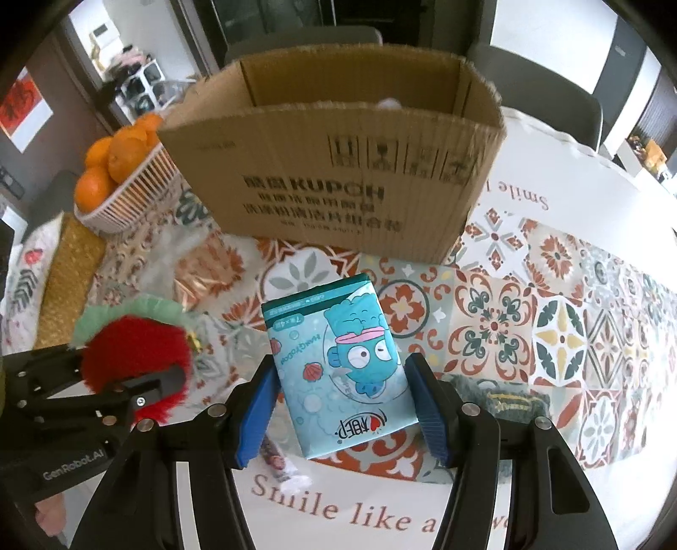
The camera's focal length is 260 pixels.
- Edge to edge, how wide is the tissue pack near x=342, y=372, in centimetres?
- 4.9cm
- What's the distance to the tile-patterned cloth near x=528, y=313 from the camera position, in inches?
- 8.3in
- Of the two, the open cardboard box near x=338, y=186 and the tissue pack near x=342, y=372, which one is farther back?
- the open cardboard box
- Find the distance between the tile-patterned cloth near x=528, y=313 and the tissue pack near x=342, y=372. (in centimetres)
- 21.6cm
